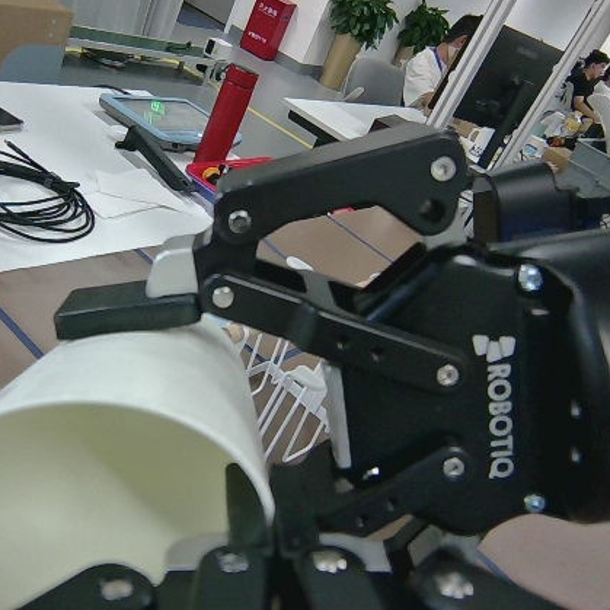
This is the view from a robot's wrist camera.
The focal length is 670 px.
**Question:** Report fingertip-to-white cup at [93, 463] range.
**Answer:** about 64 millimetres

